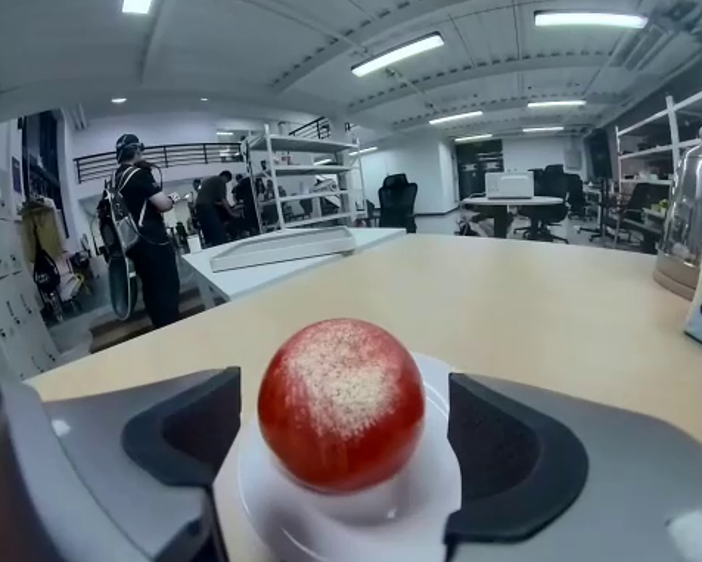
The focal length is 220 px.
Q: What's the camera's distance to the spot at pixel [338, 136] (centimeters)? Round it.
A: 396 centimeters
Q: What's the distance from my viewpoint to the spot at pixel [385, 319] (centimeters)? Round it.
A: 25 centimeters
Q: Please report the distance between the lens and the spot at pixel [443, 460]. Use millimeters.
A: 95 millimeters
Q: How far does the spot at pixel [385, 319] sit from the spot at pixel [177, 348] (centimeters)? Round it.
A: 25 centimeters
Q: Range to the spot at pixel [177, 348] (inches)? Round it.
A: 9 inches
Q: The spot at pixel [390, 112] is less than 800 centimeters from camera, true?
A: yes
